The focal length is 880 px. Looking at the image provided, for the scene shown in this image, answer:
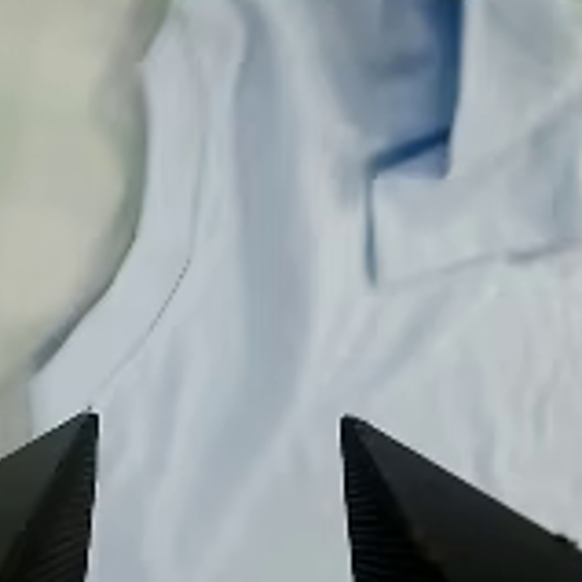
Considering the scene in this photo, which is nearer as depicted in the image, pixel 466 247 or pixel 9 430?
pixel 9 430

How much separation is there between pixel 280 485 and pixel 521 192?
18.5cm

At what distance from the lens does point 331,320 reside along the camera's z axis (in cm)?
38.2

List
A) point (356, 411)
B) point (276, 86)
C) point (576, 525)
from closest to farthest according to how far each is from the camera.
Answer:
point (276, 86), point (356, 411), point (576, 525)

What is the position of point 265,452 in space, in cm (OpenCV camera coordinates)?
(-1.1, 6.9, 37.7)

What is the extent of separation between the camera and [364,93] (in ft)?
1.194

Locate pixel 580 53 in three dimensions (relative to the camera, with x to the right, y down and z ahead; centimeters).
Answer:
(14.0, -11.6, 44.1)

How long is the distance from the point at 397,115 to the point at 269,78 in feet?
0.227

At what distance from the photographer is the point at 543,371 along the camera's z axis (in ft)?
1.603

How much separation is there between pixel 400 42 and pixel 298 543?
0.226m

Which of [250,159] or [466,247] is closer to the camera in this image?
[250,159]

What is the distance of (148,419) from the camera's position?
1.100 feet

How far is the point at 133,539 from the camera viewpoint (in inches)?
13.57

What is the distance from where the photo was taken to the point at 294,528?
400 mm

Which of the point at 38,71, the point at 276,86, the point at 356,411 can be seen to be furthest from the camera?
the point at 356,411

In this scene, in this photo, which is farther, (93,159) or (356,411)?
(356,411)

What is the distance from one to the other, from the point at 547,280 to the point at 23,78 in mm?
298

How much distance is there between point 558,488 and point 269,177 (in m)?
0.296

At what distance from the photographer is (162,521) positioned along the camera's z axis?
35.2 cm

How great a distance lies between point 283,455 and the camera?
38.5 cm

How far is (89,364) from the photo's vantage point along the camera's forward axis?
31.4cm

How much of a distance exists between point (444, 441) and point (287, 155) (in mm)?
184

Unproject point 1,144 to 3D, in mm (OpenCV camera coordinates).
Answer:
(-92, -47, 277)
